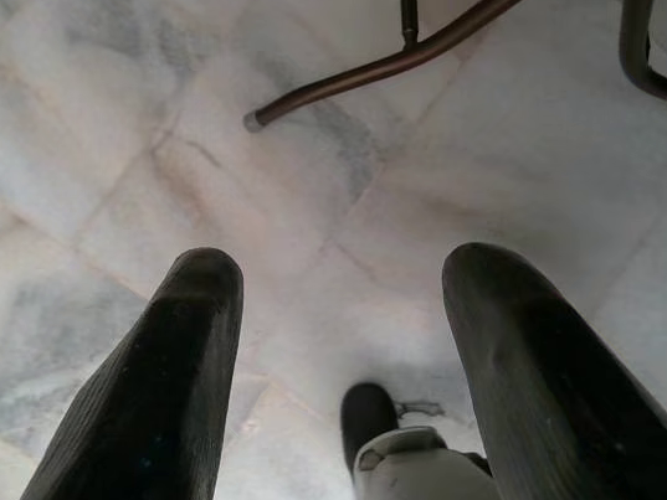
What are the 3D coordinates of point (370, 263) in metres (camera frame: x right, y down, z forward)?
(0.047, 0.017, 0.654)

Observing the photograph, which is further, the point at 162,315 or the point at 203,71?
the point at 203,71

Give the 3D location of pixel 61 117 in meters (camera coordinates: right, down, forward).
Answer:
(-0.372, -0.182, 0.675)

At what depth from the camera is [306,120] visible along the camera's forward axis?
0.68 meters

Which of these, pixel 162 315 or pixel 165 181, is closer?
pixel 162 315

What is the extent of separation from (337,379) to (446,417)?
0.465 ft

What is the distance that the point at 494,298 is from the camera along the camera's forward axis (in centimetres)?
8.3

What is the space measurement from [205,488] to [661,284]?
2.402 feet

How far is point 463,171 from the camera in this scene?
0.67 meters

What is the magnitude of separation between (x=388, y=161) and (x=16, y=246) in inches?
19.82

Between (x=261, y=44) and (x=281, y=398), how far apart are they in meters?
0.47

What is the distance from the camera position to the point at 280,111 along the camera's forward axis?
2.042ft

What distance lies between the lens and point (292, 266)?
653mm

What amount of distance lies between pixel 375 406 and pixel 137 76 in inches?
21.11

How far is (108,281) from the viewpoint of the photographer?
0.65 m

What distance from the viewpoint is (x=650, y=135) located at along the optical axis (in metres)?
0.68

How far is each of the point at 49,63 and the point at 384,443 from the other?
67.7cm

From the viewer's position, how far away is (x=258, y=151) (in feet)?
2.20

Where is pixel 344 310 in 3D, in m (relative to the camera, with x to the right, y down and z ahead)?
(0.013, 0.077, 0.646)

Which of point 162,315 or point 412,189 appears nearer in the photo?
point 162,315

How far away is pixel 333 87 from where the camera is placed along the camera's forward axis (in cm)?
57.3
